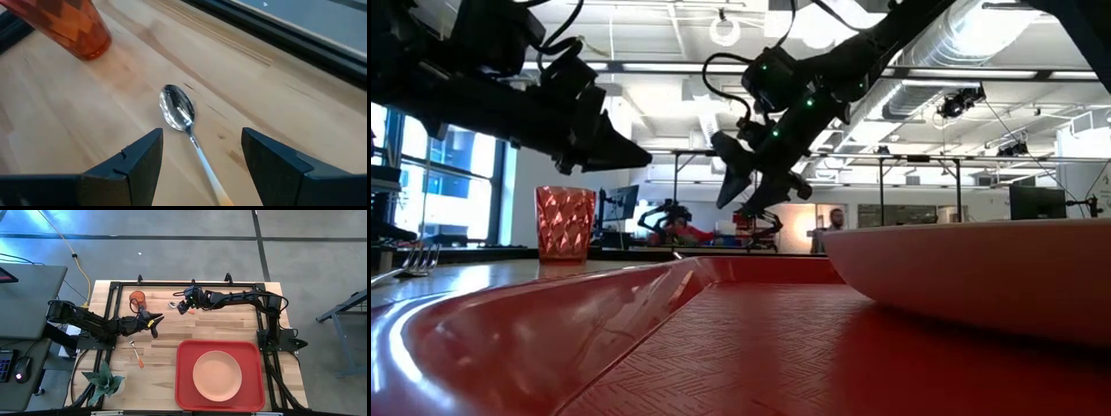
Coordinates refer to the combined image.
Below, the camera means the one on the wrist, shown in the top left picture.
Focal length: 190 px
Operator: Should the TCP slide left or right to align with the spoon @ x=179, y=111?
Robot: left
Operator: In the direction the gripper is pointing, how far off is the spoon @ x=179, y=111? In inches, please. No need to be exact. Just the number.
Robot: 3
